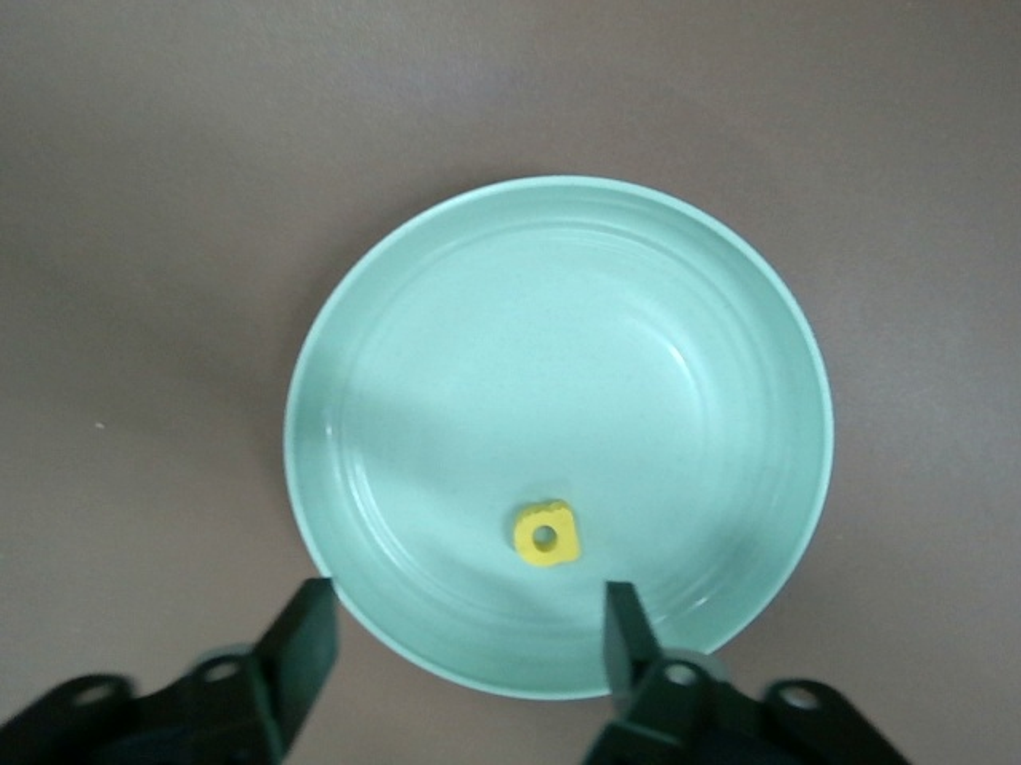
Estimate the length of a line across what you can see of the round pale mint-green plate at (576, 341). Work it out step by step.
True size: about 19.5 cm
Edges: (304, 533), (811, 333)
Size in the image = sqrt((811 - 304)^2 + (533 - 333)^2) = 545 px
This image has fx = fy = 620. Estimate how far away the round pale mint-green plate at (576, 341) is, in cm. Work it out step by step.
Distance = focal length * true size / size in the image = 620 * 19.5 / 545 = 22.2 cm
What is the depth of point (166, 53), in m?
0.22
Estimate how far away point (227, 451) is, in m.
0.25
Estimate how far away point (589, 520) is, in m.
0.25
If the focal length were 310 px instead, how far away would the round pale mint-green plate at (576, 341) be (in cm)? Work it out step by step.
Distance = focal length * true size / size in the image = 310 * 19.5 / 545 = 11.1 cm
